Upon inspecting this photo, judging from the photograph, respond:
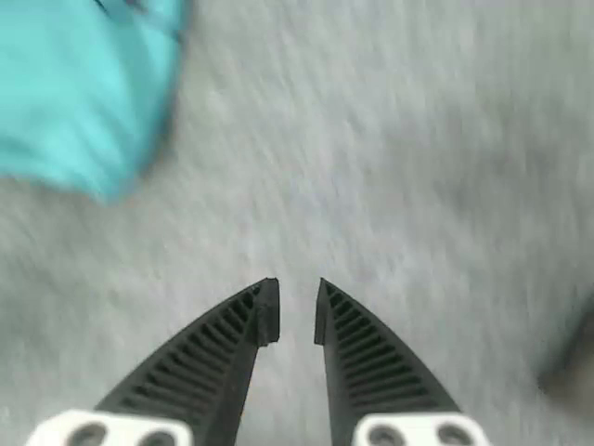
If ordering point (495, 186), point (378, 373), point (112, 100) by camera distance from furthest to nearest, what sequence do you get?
point (495, 186) > point (112, 100) > point (378, 373)

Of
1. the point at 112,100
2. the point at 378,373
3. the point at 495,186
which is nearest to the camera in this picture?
the point at 378,373

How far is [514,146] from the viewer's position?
0.745ft

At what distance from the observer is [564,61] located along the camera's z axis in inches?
8.65

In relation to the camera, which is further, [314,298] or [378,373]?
[314,298]

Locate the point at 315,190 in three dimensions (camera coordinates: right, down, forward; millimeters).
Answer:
(5, -18, 229)

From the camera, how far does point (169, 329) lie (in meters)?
0.240

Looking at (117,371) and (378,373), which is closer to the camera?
(378,373)

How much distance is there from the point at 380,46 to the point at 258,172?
91 millimetres

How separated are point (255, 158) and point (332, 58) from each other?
65mm

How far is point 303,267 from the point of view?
23.6 centimetres

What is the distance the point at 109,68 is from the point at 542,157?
0.751 ft

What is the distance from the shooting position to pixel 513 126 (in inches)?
8.87

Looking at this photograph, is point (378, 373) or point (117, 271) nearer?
point (378, 373)

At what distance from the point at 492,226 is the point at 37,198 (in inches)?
9.81

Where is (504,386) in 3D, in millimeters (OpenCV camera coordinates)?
(118, 97, 250)

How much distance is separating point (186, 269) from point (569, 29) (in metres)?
0.241

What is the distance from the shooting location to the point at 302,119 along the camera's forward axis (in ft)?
0.728

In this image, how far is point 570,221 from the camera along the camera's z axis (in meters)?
0.235

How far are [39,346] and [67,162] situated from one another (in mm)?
110

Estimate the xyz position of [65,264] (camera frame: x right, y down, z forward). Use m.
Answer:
(-0.133, 0.022, 0.232)

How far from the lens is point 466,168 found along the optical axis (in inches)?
9.01

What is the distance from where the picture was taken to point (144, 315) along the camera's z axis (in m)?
0.238
